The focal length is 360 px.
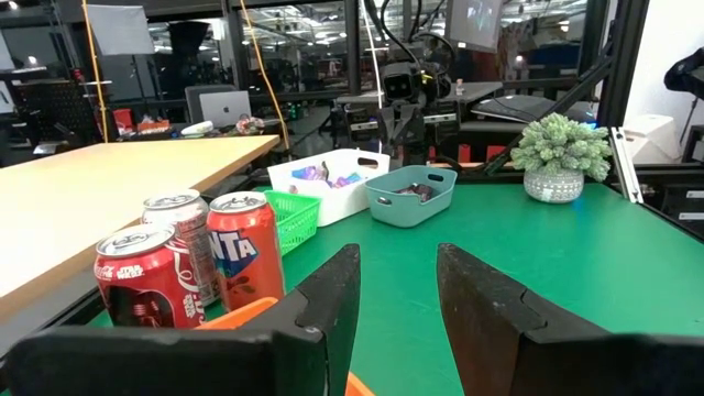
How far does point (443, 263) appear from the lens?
0.322 ft

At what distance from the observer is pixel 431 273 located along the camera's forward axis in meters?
0.426

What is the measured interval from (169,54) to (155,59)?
0.137 meters

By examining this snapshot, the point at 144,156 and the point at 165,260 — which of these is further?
the point at 144,156

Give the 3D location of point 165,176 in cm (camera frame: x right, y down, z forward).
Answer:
(-44.8, -5.9, 83.8)

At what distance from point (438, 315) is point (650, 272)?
262 mm

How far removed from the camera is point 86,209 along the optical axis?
65.2cm

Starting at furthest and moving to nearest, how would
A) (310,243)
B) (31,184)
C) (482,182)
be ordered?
(31,184) → (482,182) → (310,243)

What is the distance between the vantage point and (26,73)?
1.933 meters

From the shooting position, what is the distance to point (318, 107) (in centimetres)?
343.2

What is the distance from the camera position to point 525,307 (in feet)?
0.218

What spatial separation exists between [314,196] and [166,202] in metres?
0.229

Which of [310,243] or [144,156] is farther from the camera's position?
[144,156]

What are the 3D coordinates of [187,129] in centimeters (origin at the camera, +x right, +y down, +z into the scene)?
(-95.8, -41.4, 202.7)

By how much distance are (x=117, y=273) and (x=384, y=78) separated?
1.457 feet

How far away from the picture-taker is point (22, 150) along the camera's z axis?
2.209 metres

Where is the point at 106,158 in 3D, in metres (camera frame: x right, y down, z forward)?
(-0.761, -0.131, 1.078)

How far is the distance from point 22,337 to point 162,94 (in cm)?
336.1

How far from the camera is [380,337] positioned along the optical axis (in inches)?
13.04

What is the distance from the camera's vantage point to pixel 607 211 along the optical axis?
566mm

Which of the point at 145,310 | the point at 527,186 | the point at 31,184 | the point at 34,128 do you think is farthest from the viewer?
the point at 34,128

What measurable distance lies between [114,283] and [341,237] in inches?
12.55

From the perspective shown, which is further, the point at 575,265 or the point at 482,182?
the point at 482,182
